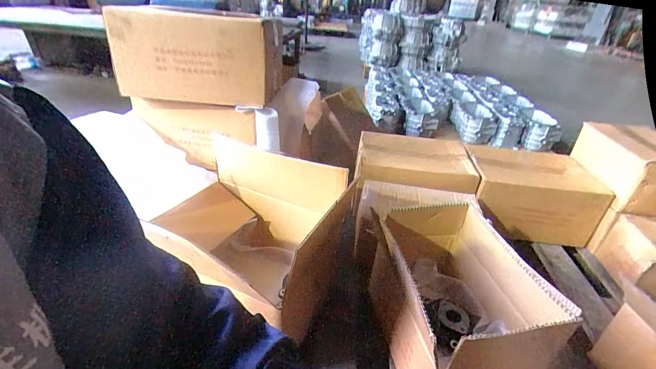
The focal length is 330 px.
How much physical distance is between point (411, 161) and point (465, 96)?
1018mm

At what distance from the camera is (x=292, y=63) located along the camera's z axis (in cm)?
220.7

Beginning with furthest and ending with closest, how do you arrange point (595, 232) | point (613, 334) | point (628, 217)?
point (595, 232) > point (628, 217) > point (613, 334)

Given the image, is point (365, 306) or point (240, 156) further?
point (240, 156)

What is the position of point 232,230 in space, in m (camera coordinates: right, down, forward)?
(-0.225, 0.108, 0.784)

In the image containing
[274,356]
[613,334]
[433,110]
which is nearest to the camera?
[274,356]

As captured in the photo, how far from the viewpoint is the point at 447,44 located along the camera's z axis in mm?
2535

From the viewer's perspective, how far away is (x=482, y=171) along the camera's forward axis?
102.3 centimetres

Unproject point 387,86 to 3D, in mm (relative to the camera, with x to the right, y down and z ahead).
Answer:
(319, -530, 1787)

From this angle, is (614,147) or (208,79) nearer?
(208,79)

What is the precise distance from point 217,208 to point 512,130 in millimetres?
1470

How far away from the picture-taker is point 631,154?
41.92 inches

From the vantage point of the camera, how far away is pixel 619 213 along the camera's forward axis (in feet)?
3.070

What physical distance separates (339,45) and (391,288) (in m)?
2.257

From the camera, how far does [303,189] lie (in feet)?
2.504

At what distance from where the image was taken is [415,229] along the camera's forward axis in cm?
76.2

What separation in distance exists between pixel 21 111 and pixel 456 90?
2008 mm

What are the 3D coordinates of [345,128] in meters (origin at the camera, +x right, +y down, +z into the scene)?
(0.091, -0.286, 1.698)

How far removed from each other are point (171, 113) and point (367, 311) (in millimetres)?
704

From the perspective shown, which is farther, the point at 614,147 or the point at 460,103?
the point at 460,103

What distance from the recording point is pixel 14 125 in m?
0.163

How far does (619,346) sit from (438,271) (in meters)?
0.362

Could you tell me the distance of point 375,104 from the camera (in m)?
1.679
